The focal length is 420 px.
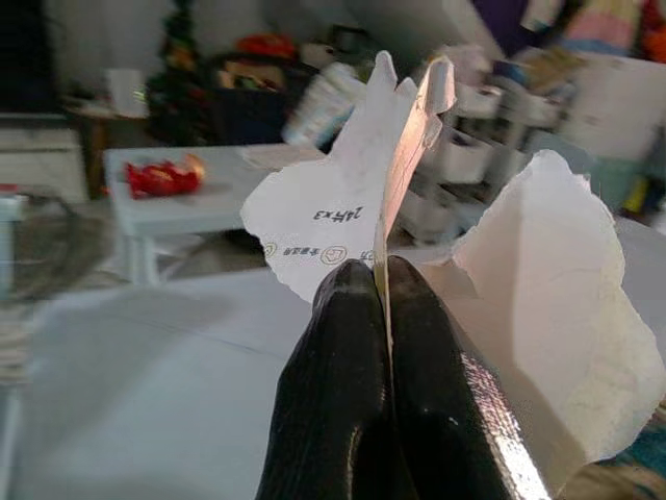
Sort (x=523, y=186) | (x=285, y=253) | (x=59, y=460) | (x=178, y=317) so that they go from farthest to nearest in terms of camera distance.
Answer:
(x=178, y=317) → (x=59, y=460) → (x=285, y=253) → (x=523, y=186)

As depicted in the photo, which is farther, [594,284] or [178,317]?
[178,317]

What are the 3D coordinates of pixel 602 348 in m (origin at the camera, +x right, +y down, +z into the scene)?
(0.053, 0.020, 0.082)

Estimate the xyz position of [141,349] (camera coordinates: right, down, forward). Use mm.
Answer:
(-113, 62, 254)

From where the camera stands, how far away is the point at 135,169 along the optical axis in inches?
39.92

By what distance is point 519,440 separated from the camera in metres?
0.06

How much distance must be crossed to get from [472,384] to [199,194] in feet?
3.58

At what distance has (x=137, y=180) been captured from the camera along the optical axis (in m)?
0.99

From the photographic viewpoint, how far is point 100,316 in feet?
0.90

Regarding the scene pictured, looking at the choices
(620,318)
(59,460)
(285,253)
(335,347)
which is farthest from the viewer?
(59,460)

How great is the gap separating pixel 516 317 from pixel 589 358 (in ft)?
0.05

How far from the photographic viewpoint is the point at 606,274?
0.289ft

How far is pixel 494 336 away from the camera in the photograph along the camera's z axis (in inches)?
3.80

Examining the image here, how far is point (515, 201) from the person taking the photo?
113 mm

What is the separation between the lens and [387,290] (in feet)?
0.26

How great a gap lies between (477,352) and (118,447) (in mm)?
199

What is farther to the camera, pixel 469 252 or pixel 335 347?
pixel 469 252

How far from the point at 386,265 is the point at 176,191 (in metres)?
1.02

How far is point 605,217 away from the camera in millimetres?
95

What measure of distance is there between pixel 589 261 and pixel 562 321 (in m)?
0.01

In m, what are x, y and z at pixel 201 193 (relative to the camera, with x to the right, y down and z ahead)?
(-0.330, -0.137, 1.089)

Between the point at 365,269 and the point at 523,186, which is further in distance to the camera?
the point at 523,186
